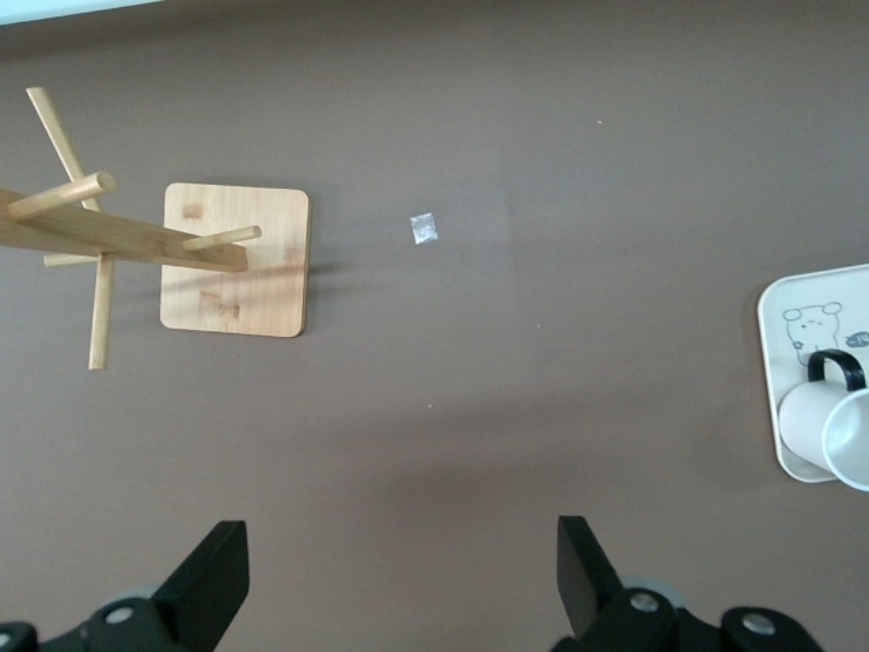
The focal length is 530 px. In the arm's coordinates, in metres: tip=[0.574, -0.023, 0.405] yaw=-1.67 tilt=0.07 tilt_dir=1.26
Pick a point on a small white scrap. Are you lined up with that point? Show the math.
Small white scrap: at (424, 228)
Spot straight below the gripper: (455, 360)
Offset right in the image ≈ -0.032 m
Offset up in the image ≈ 0.143 m
Image right, in the arm's axes = (cos(yaw), sin(yaw)) = (cos(-1.67), sin(-1.67)) = (-0.099, -0.995)
Image up, in the arm's axes = (-sin(yaw), cos(yaw)) = (0.995, -0.099)
Move = offset right · image right + offset up · image up = -0.032 · (-0.099, -0.995) + 0.143 · (0.995, -0.099) = (0.145, 0.018) m
Goal = tip + move = (0.574, -0.023) + (0.145, 0.018) = (0.719, -0.005) m
Distance to move = √(0.145² + 0.018²) = 0.146 m
Lined up (within 0.02 m)? 0.146 ≥ 0.02, so no
